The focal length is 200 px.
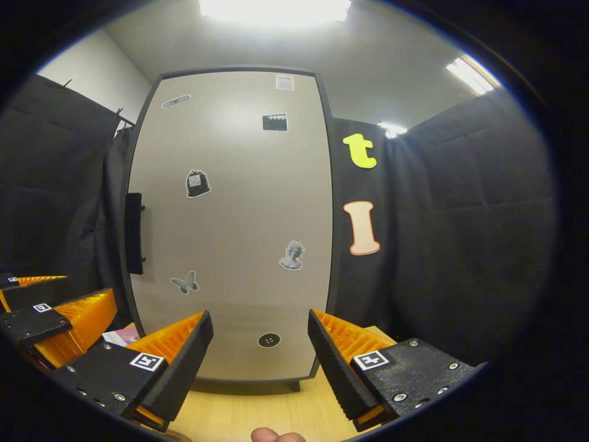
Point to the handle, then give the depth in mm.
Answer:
(134, 233), 237 mm

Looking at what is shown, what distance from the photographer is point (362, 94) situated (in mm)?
1519

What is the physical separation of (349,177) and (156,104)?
1.07 metres

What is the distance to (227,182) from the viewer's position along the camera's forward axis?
29.9 centimetres

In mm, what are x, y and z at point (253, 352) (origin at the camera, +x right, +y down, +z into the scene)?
(-68, 295, 301)

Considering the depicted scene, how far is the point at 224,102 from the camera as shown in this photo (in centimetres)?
30.0

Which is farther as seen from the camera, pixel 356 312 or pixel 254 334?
pixel 356 312

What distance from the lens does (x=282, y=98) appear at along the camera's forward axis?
320 millimetres

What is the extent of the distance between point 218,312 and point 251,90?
19.31 inches

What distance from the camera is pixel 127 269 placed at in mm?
230

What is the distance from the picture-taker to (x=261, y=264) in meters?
0.31

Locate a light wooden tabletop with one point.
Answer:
(259, 405)

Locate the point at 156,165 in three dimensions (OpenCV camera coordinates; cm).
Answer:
(-24.5, -11.9, 27.7)

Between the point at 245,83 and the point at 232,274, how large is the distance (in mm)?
434

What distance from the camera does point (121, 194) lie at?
25.9 centimetres

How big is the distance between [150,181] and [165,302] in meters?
0.26

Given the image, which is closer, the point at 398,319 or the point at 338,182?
the point at 338,182

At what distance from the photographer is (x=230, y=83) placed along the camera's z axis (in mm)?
303

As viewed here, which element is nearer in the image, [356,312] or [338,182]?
[338,182]
